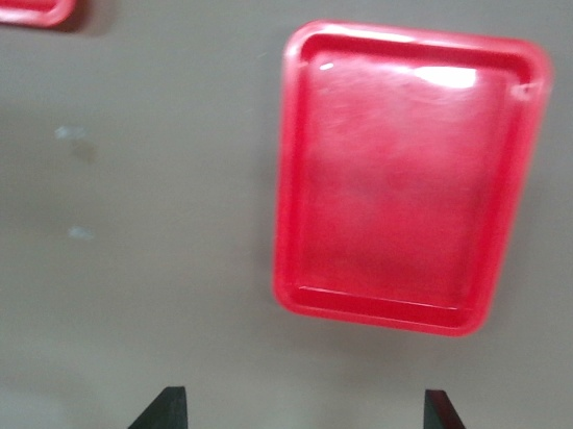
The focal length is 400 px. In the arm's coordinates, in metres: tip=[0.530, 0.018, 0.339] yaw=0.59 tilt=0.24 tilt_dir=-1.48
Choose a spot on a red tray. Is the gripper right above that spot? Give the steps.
Red tray: at (410, 125)
Spot straight below the gripper: (357, 209)
Error right in the image ≈ 0.060 m
Error up in the image ≈ 0.096 m
Image right, in the arm's axes = (cos(yaw), sin(yaw)) = (cos(0.59), sin(0.59)) = (0.831, 0.556)
Image up, in the arm's axes = (-sin(yaw), cos(yaw)) = (-0.556, 0.831)
Move = error right × image right + error up × image up = 0.060 × (0.831, 0.556) + 0.096 × (-0.556, 0.831) = (-0.004, 0.113) m
Goal = tip + move = (0.530, 0.018) + (-0.004, 0.113) = (0.526, 0.131) m
Length of the move = √((-0.004)² + 0.113²) = 0.113 m
Lined up (within 0.02 m)? 0.113 ≥ 0.02, so no
